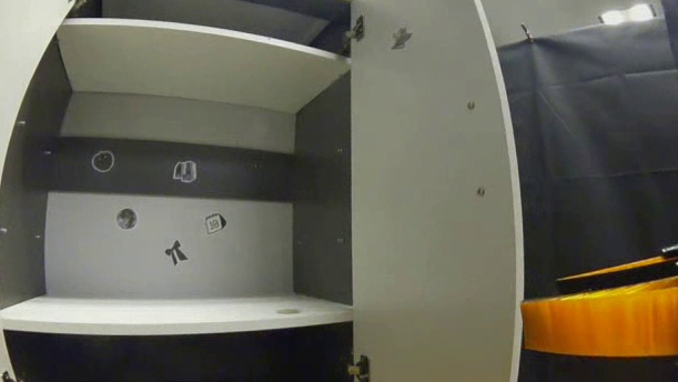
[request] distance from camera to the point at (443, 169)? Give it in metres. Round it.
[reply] about 0.35 m
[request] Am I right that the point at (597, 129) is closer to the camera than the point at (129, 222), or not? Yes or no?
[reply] no
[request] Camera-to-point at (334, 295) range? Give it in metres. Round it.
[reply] about 0.55 m
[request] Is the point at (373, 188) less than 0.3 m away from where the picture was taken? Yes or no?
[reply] no
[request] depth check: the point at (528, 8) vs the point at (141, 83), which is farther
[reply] the point at (528, 8)
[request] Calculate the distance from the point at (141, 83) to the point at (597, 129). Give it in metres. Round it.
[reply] about 1.26 m
